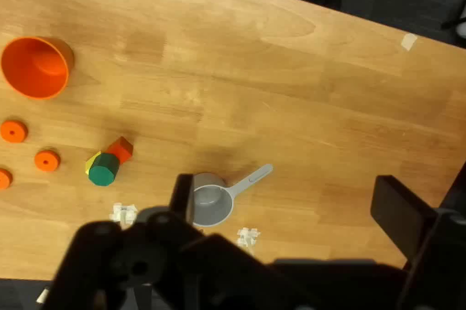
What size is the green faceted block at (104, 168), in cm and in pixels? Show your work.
Physical size ~ 5.2 cm
Edges: (96, 184), (112, 154)
Size in pixels = sqrt((112 - 96)**2 + (184 - 154)**2) = 34 px
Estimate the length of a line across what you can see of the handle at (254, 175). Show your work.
Physical size ~ 8.6 cm
Edges: (229, 194), (271, 164)
Size in pixels = sqrt((271 - 229)**2 + (194 - 164)**2) = 52 px
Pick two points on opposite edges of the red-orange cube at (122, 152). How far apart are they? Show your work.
Physical size ~ 3.8 cm
Edges: (112, 143), (129, 158)
Size in pixels = sqrt((129 - 112)**2 + (158 - 143)**2) = 23 px
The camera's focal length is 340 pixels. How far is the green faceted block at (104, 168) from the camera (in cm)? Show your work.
Depth = focal length * physical size / size in pixels = 340 * 5.2 / 34 = 52.0 cm
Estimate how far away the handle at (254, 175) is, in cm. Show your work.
Depth = focal length * physical size / size in pixels = 340 * 8.6 / 52 = 56.2 cm
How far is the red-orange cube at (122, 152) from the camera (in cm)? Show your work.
Depth = focal length * physical size / size in pixels = 340 * 3.8 / 23 = 56.2 cm
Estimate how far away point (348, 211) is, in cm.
71.3
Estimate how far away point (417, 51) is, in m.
0.587
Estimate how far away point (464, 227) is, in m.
0.111
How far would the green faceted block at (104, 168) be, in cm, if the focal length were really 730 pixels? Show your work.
Depth = focal length * physical size / size in pixels = 730 * 5.2 / 34 = 111.6 cm
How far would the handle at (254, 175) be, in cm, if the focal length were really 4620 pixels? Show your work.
Depth = focal length * physical size / size in pixels = 4620 * 8.6 / 52 = 764.1 cm
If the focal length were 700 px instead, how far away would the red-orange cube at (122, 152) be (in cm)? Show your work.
Depth = focal length * physical size / size in pixels = 700 * 3.8 / 23 = 115.7 cm
